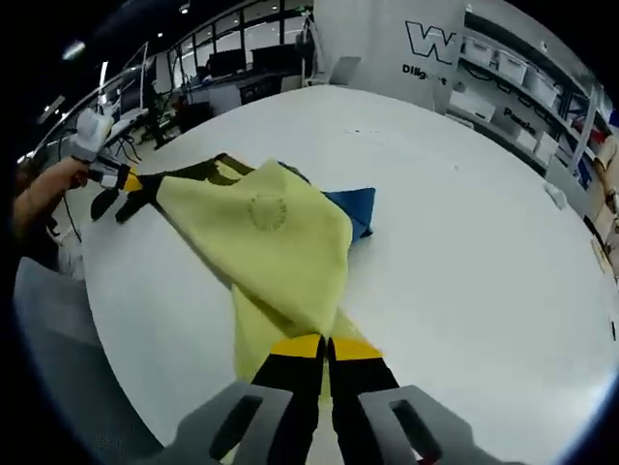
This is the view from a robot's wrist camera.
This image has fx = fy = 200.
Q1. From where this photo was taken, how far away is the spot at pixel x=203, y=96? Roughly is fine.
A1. Around 159 centimetres.

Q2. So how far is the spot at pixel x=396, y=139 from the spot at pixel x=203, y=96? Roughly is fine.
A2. The distance is about 240 centimetres.

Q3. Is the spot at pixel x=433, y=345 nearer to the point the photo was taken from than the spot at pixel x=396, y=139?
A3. yes

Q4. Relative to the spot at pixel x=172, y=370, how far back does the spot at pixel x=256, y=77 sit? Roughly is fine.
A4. The spot at pixel x=256, y=77 is farther by 139 centimetres.

